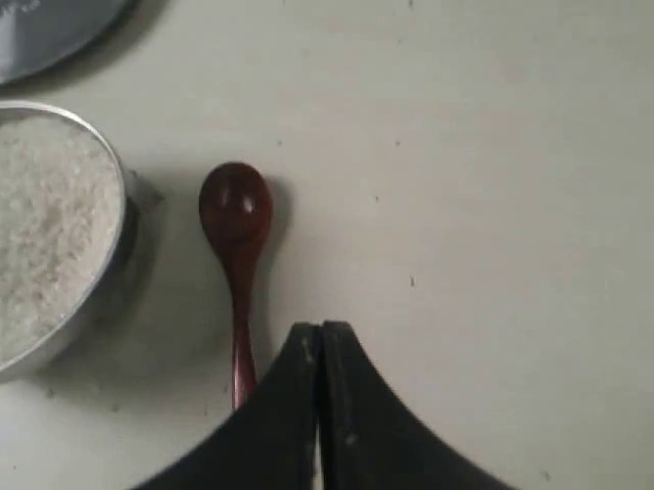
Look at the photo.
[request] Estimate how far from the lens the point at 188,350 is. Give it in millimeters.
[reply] 254 millimeters.
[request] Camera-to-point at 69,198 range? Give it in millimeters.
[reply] 236 millimeters.
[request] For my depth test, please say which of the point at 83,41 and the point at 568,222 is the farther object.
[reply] The point at 83,41.
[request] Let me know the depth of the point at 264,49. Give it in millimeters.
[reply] 349 millimeters.
